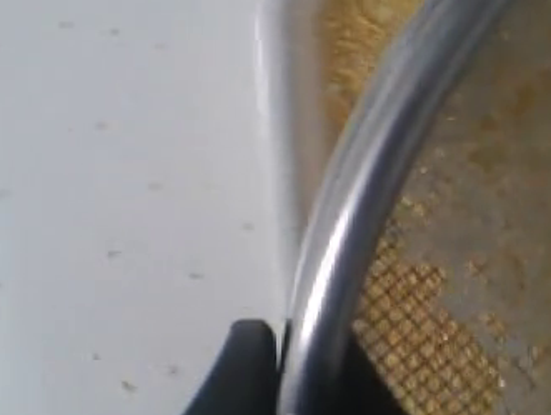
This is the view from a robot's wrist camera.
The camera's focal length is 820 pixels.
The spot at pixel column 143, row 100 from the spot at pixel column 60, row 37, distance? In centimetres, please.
About 2.4 cm.

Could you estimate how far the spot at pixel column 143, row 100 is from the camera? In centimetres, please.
About 19.4 cm.

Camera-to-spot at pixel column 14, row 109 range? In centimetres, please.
About 18.9 cm.

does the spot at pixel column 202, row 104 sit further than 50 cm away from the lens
No.

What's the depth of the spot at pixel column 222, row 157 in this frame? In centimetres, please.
About 19.8 cm.

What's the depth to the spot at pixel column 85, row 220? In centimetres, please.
About 19.4 cm.

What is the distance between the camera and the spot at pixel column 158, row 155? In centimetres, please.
About 19.6 cm.

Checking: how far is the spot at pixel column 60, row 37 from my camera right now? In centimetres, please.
About 18.9 cm.

